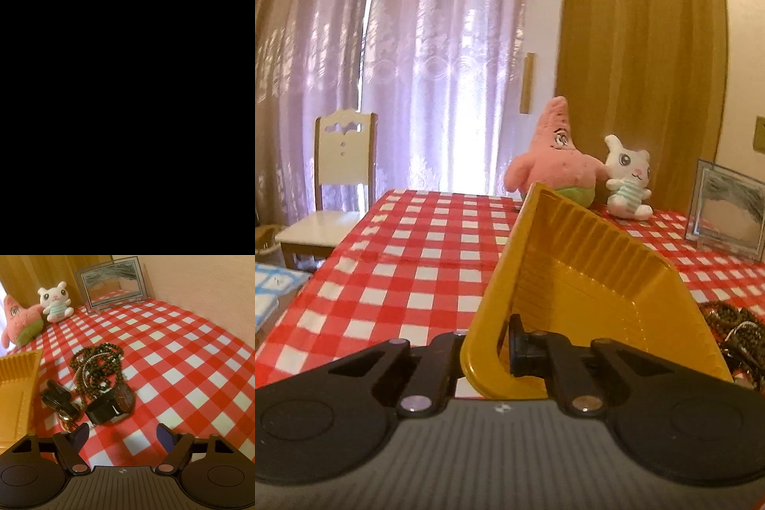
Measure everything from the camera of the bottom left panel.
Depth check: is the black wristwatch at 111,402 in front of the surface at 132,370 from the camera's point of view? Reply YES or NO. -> YES
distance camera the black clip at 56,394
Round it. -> 22 cm
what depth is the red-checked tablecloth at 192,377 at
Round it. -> 22 cm
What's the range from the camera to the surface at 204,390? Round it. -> 20 cm
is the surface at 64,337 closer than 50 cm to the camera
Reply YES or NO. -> YES
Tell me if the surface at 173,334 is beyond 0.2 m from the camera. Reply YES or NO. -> YES
